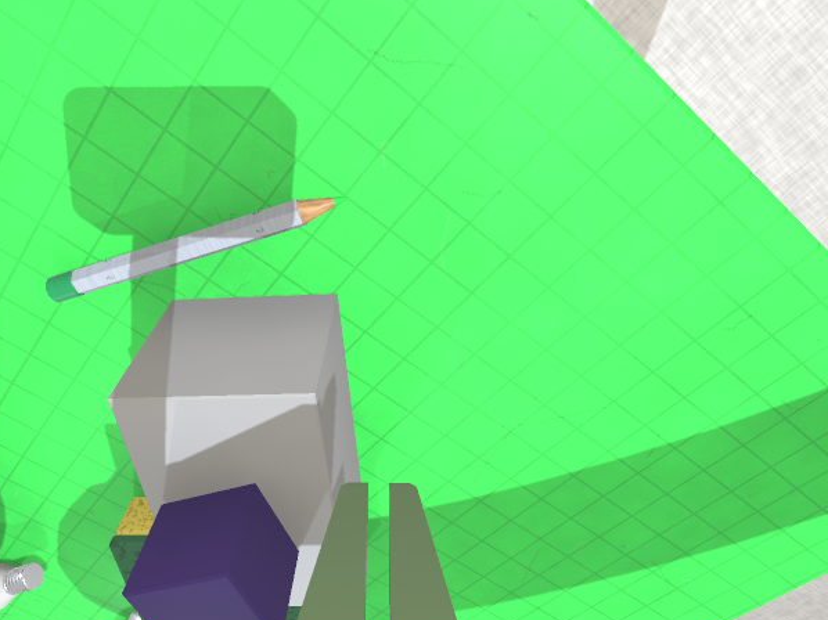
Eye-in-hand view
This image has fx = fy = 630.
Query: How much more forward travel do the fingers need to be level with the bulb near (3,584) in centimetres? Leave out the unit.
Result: 11.5
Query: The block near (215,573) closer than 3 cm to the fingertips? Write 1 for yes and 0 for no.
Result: 0
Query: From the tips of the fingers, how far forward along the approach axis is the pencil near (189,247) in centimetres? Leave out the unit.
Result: 10.9
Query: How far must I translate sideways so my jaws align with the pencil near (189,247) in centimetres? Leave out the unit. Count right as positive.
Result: -7.0
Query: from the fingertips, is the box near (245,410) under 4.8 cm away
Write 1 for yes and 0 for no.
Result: 0
